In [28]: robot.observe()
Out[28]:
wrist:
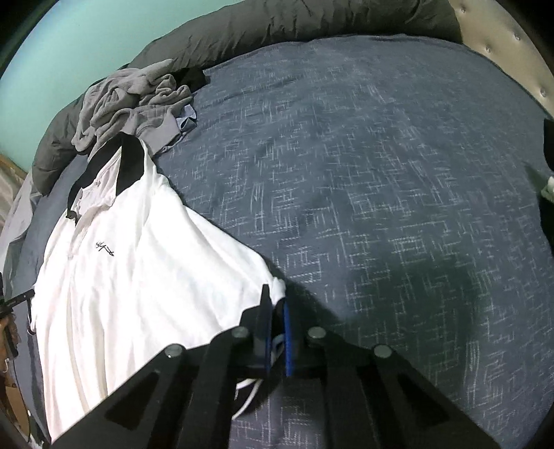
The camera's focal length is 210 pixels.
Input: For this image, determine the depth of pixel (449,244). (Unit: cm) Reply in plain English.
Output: It's 11.1 centimetres away.
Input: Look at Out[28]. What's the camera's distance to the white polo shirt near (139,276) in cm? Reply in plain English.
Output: It's roughly 15.2 centimetres from the lens.
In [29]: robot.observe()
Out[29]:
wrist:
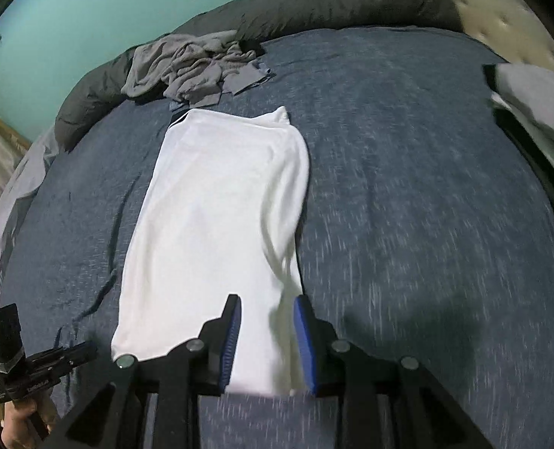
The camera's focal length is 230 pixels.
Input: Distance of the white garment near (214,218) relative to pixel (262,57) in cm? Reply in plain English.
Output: About 54.0 centimetres.
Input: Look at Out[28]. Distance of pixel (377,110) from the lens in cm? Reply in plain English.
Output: The camera is 18.8 centimetres from pixel (377,110).
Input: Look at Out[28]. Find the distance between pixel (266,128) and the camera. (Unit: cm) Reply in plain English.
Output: 21.6 centimetres, roughly.
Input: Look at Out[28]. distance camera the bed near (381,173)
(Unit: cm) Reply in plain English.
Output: The camera is 15.2 centimetres from the bed near (381,173).
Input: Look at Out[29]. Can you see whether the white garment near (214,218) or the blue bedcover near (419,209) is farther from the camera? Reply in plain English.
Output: My answer is the white garment.
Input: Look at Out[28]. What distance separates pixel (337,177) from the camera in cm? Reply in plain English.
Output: Pixel (337,177) sits about 16.2 centimetres away.
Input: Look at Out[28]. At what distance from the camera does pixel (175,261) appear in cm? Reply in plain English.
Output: About 14.8 centimetres.
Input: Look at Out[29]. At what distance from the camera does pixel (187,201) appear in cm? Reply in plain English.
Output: Around 28.3 centimetres.
